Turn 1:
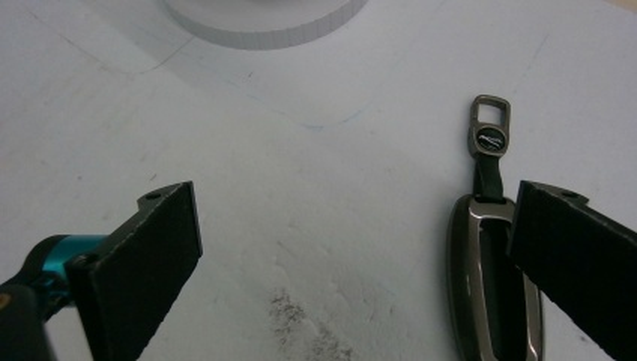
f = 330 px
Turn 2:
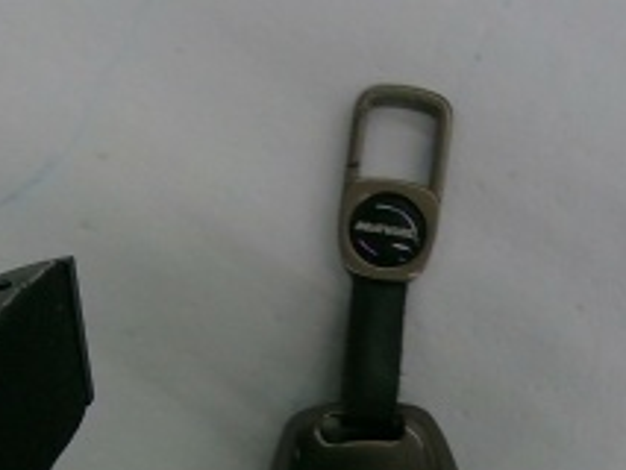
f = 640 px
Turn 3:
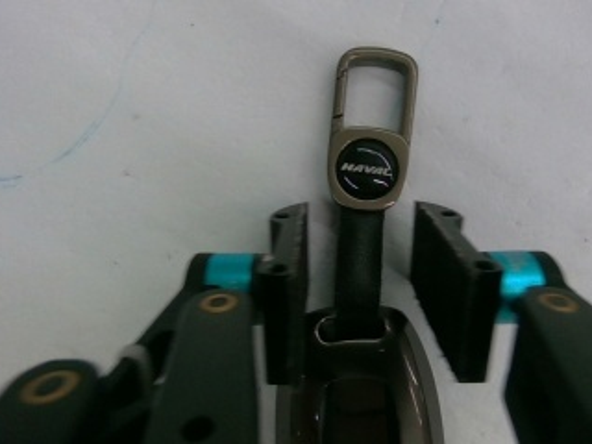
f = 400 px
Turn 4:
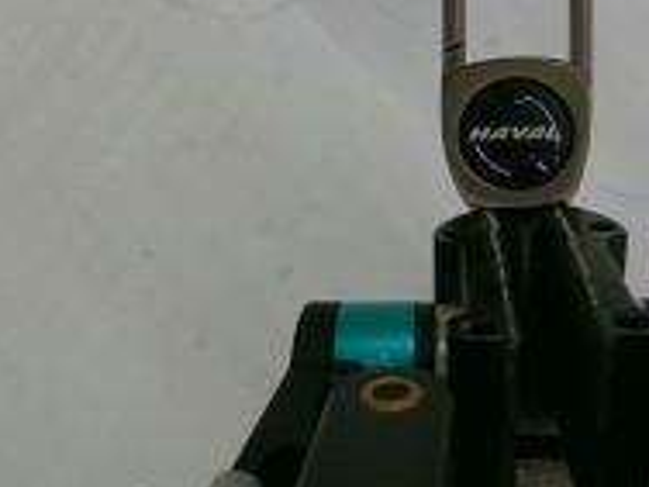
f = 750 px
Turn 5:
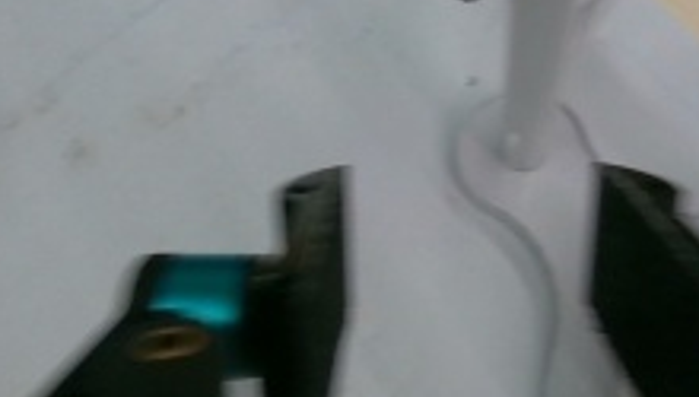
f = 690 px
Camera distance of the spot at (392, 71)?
334 mm
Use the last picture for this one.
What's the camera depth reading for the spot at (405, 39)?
337 mm
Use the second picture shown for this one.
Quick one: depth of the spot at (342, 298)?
138 mm
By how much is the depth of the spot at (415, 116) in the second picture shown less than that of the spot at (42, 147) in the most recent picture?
216 mm
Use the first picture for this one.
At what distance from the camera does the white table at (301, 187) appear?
185 mm
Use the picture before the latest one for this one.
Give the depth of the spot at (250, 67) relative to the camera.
233 mm
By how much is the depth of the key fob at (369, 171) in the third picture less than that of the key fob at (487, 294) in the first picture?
48 mm
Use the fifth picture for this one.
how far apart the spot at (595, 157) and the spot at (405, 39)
108 mm
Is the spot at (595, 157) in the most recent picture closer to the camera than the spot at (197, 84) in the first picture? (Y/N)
N
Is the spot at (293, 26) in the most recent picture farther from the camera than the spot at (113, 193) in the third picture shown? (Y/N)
Y
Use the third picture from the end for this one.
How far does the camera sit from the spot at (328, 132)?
110 mm
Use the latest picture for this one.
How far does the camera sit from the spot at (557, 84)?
227 mm
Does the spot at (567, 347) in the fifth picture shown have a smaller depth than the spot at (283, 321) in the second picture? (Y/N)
N
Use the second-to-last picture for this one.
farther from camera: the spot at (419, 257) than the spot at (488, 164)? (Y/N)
Y
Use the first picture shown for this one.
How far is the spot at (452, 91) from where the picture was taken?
205 mm
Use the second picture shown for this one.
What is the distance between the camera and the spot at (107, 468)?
133 mm
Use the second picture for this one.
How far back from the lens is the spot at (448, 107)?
138 mm
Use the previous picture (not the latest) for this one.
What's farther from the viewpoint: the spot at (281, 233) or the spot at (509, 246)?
the spot at (281, 233)
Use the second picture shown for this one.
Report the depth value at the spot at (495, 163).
141 mm
